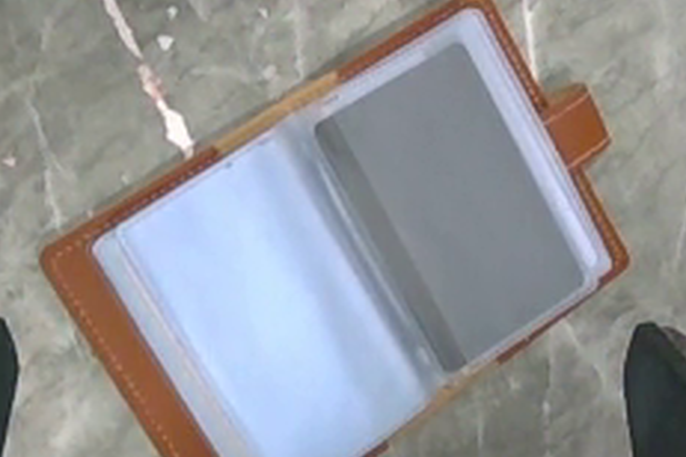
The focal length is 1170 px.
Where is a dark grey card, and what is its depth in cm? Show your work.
Location: (441, 191)
Opposite edges: (384, 85), (520, 335)
Apparent span = √((520 − 384)² + (335 − 85)²) = 285 px
Physical span ≈ 8.7 cm
Distance from the camera = focal length × physical span ÷ apparent span = 1170 × 8.7 ÷ 285 = 35.7 cm
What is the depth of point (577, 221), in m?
0.361
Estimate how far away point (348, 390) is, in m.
0.335
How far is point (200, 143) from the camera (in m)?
0.330
